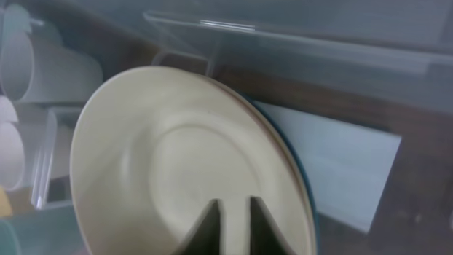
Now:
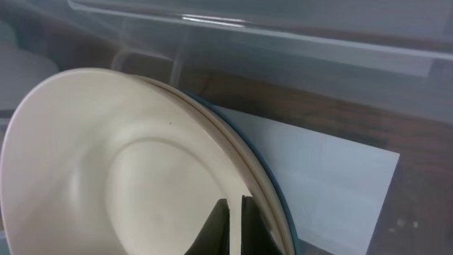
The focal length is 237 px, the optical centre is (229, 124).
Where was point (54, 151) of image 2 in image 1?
[111, 132]
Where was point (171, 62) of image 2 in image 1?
[206, 61]
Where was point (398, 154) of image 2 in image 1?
[399, 138]
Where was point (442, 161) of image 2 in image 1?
[434, 143]
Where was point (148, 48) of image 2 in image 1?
[186, 49]
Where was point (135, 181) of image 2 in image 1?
[174, 159]
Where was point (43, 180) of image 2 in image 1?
[100, 156]
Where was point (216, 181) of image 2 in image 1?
[245, 158]
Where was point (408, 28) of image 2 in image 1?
[408, 34]
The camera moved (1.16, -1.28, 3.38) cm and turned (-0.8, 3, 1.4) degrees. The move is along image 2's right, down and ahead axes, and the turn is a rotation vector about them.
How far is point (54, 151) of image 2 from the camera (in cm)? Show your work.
Same point in image 1: (111, 132)
Lens distortion: small
With the camera's turn undone = (111, 132) rotated by (0.8, -3, -1.4) degrees = (95, 132)
Disparity in x = 95 - 54 = 41 px
Pixels from centre = 95 - 229 = -134 px
Depth = (focal length * move right - pixels from centre * move ahead) / disparity = (237 * 1.16 - (-134) * 3.38) / 41 = (274.92 - (-452.92)) / 41 = 727.84 / 41 = 17.8 cm
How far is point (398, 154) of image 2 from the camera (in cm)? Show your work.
Same point in image 1: (399, 138)
Lens distortion: small
With the camera's turn undone = (399, 138) rotated by (0.8, -3, -1.4) degrees = (381, 130)
Disparity in y = 130 - 154 = -24 px
Pixels from centre = 130 - 124 = 6 px
Depth = (focal length * move down - pixels from centre * move ahead) / disparity = (237 * (-1.28) - 6 * 3.38) / (-24) = (-303.36 - 20.28) / (-24) = -323.64 / (-24) = 13.5 cm
